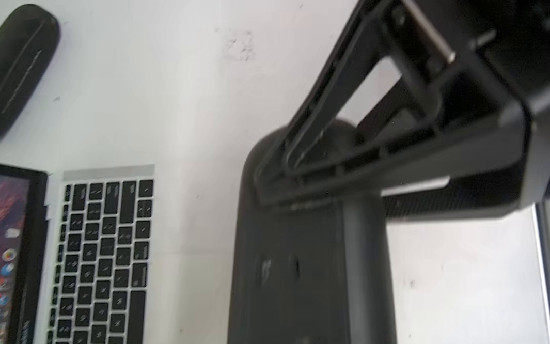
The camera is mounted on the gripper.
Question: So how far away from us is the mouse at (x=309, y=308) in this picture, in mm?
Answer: ~104mm

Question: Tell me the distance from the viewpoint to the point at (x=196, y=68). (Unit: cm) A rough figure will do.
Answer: ~39cm

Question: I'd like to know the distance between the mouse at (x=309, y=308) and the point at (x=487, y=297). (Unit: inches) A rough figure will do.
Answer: ~9in

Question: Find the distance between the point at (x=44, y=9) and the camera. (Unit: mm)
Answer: ~438mm

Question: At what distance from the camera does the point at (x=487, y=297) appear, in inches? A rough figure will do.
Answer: ~10in

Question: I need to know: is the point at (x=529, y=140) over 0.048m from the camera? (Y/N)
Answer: Y

